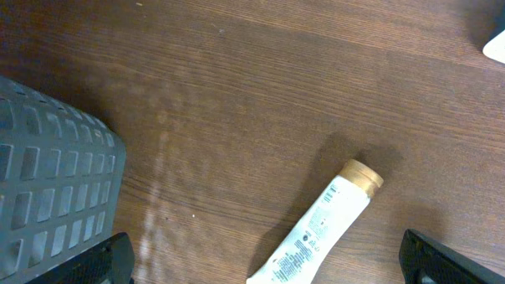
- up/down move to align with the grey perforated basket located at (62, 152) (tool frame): down by 1.3 in
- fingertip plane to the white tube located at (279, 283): 5.6 in
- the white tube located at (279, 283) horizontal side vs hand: right
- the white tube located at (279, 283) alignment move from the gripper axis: right by 0.6 in and down by 8.0 in
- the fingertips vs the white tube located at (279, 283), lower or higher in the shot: higher
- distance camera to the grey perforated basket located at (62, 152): 9.2 in
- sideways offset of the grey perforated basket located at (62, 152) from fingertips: left by 7.1 in
